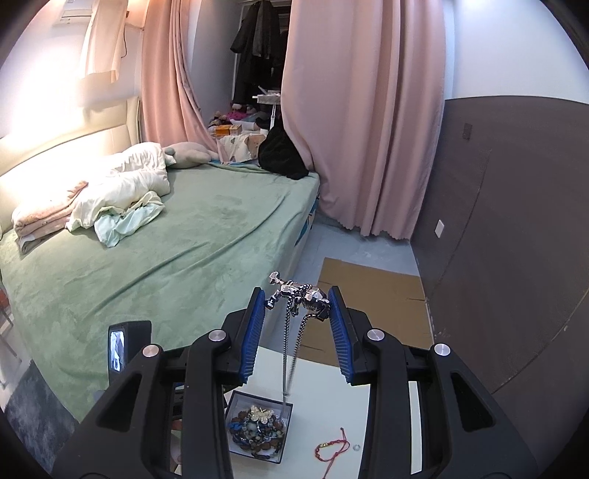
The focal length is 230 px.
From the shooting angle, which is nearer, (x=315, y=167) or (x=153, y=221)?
(x=153, y=221)

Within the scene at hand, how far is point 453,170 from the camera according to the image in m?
1.07

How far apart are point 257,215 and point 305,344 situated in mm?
619

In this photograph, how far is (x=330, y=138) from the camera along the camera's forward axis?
56.60 inches

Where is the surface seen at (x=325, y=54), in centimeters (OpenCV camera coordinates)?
(19.9, -118.9, 112.1)

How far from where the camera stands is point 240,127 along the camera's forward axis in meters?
1.74

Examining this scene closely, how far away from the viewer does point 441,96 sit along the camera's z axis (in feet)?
3.55

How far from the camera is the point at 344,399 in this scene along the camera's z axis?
1.168 ft

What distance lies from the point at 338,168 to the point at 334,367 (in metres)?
1.41

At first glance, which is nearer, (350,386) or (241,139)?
(350,386)

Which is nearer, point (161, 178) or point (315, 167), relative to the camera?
point (161, 178)

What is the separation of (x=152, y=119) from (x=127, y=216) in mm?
1548

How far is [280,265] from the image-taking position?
2.579ft

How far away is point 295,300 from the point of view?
12.2 centimetres

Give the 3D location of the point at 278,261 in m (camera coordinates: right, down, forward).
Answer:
(-0.055, 0.087, 0.769)

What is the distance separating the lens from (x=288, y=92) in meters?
1.24

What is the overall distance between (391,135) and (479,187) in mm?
724
